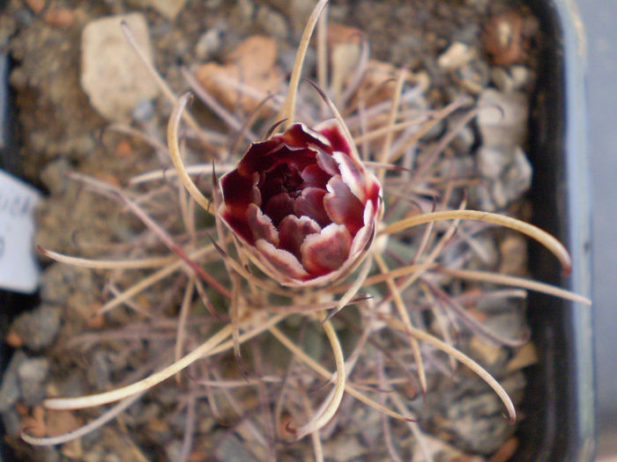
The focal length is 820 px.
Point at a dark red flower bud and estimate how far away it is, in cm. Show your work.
Pixel: (303, 204)
Opposite edges: (275, 135), (333, 280)
Apparent size = sqrt((333 - 275)**2 + (280 - 135)**2) = 156 px
True size ~ 1.5 cm
Distance from the camera = focal length * true size / apparent size = 820 * 1.5 / 156 = 7.9 cm
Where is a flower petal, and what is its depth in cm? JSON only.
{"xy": [343, 205], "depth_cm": 8.0}
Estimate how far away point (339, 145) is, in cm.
8.4
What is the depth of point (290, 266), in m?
0.080
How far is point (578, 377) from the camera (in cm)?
11.8
